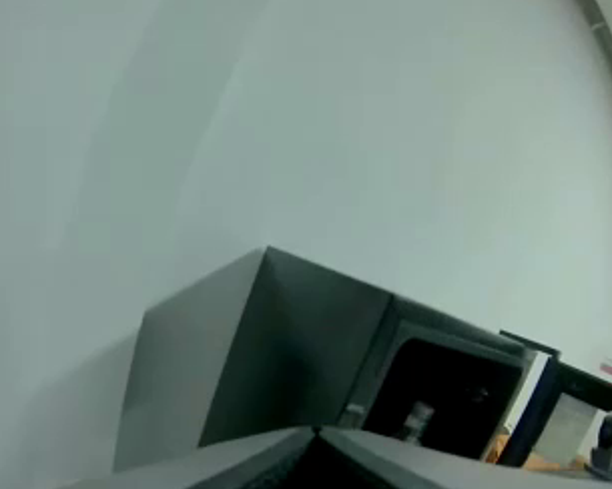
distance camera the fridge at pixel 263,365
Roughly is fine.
Maybe 41cm.
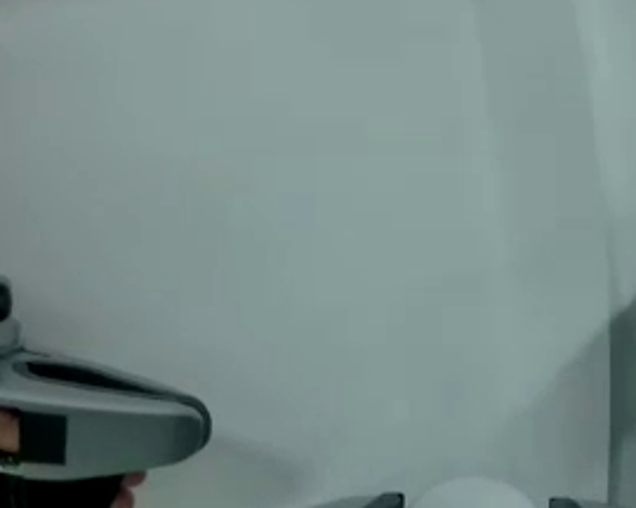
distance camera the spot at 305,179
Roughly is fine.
Maybe 34cm.
